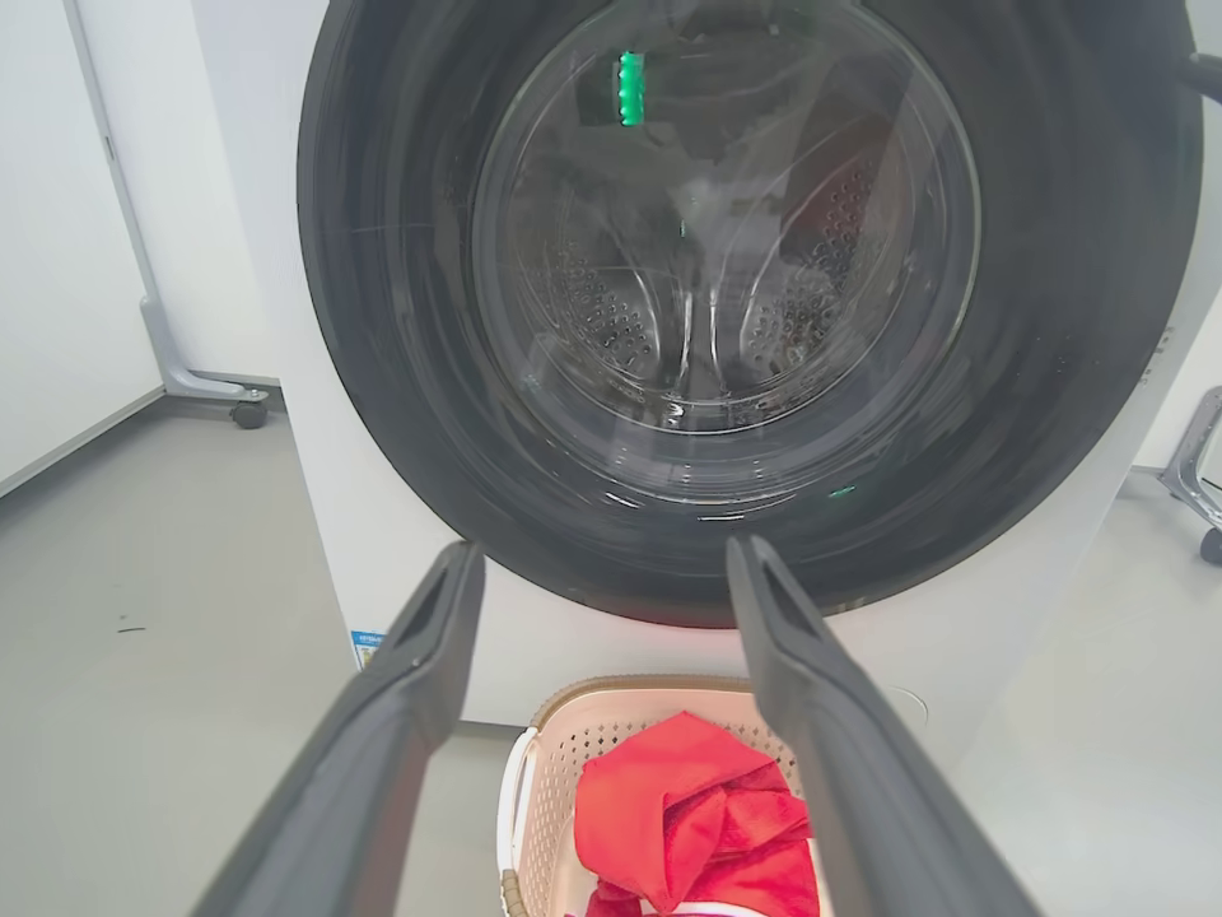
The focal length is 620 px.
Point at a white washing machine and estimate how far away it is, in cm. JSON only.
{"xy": [740, 252], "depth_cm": 38.9}
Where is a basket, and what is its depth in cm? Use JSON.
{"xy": [603, 708], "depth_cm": 49.3}
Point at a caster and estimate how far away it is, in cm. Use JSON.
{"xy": [1221, 549], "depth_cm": 88.5}
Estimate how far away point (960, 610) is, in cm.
45.8
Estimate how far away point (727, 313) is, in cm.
41.4
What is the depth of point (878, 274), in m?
0.365
